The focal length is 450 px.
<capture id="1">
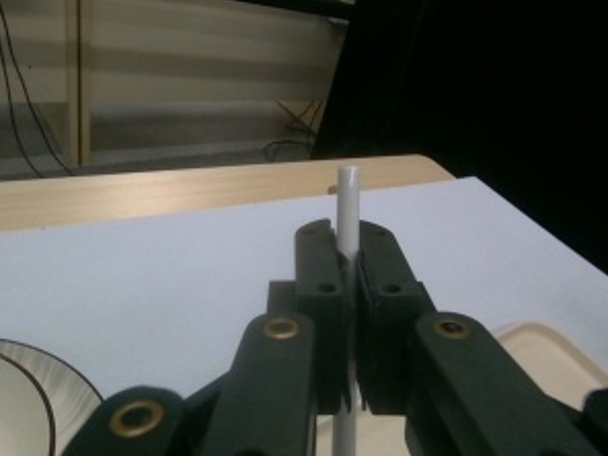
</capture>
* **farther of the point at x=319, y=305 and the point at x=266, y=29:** The point at x=266, y=29
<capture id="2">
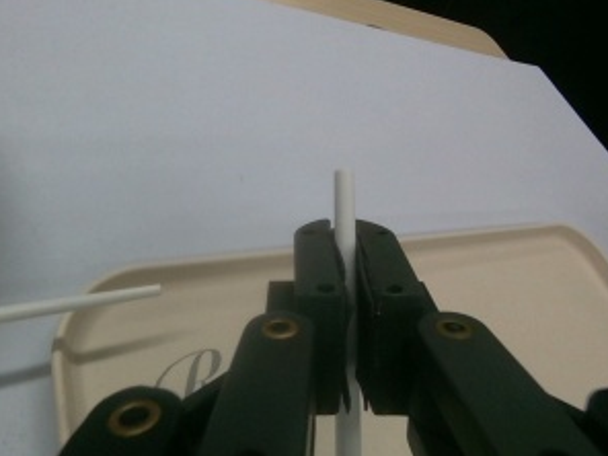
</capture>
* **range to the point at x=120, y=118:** 8.9 in
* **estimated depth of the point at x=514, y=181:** 15.0 in
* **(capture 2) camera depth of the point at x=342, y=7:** 18.3 in
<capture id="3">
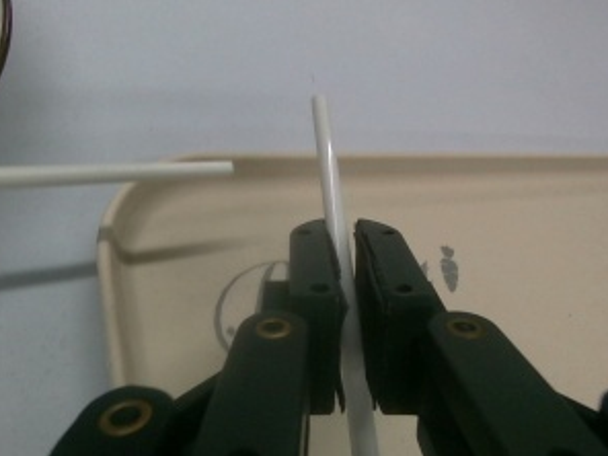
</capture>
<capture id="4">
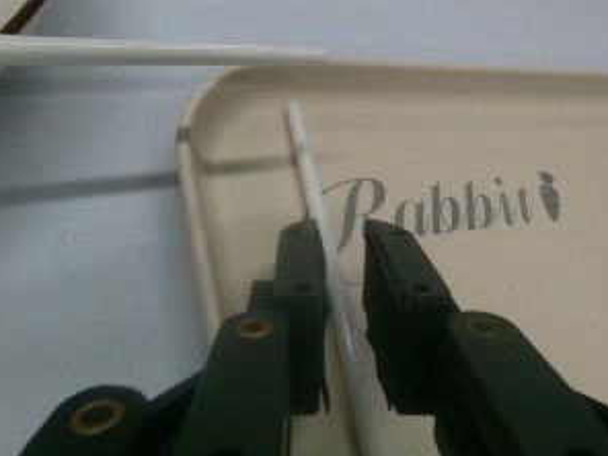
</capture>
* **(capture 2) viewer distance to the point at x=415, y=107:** 14.7 in
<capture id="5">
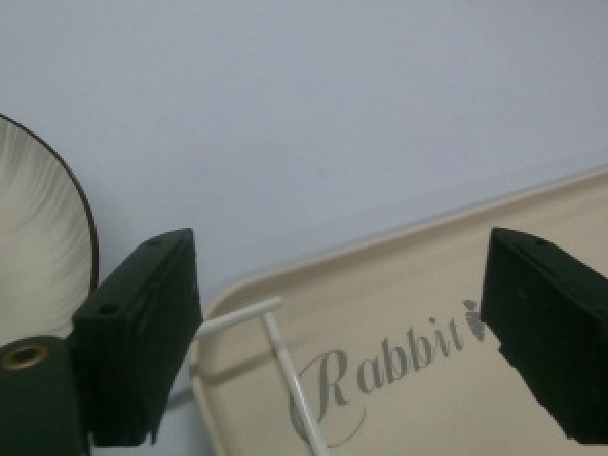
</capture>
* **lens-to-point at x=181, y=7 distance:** 11.7 in
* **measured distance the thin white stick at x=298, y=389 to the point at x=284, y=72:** 7.7 in
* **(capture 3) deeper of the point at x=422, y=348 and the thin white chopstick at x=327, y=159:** The thin white chopstick at x=327, y=159
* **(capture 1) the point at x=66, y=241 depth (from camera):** 13.8 in
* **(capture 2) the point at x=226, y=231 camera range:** 8.6 in
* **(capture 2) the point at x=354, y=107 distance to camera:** 13.0 in
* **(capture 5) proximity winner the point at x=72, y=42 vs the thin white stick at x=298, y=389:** The thin white stick at x=298, y=389
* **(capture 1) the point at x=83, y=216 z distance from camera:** 15.9 in
